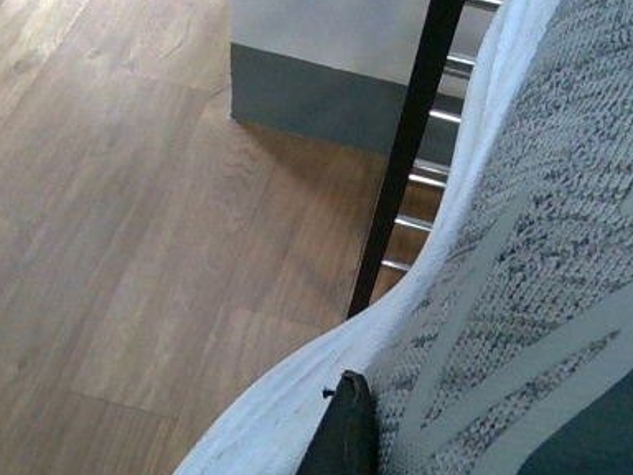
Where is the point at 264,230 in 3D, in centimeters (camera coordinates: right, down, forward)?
(-5.8, -0.8, 73.7)

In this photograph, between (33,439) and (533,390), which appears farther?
(33,439)

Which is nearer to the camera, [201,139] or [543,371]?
[543,371]

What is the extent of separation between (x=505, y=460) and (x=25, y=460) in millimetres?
604

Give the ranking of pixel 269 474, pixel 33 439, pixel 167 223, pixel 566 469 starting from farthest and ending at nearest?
pixel 167 223 > pixel 33 439 > pixel 269 474 > pixel 566 469

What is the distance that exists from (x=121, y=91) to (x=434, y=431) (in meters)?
0.84

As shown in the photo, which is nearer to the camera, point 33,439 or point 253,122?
point 33,439

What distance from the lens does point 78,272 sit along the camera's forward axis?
68.5cm

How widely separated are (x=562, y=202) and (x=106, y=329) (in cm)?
61.6

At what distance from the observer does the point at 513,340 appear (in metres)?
0.08

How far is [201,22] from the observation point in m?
0.93

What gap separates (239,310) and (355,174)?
0.23 metres

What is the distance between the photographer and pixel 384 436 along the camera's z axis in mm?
81

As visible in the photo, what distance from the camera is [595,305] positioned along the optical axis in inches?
3.09

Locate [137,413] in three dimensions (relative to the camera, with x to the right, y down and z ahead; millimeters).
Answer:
(-168, 165, 611)

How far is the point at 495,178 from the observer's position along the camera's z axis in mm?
110

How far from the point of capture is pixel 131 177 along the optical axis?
0.76m

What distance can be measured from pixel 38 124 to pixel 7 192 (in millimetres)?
107

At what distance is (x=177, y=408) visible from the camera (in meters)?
0.61

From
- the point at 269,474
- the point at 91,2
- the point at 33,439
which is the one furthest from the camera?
the point at 91,2

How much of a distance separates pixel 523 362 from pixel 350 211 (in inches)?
27.08

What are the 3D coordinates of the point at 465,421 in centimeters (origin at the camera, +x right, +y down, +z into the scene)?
(1.7, 2.1, 7.6)

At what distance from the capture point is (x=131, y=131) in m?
0.80
